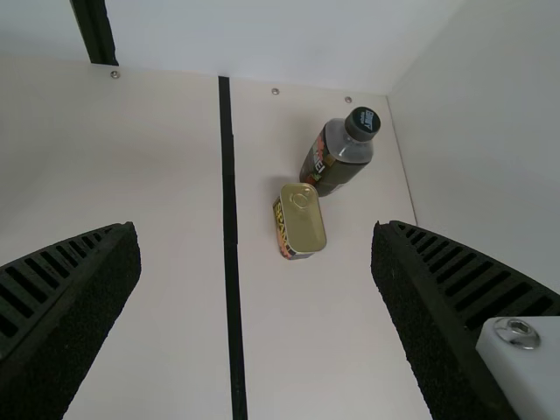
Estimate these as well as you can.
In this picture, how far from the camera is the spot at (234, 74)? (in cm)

57.8 centimeters

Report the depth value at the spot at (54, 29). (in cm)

46.8 centimeters

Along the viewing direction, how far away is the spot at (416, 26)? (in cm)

52.3 centimeters

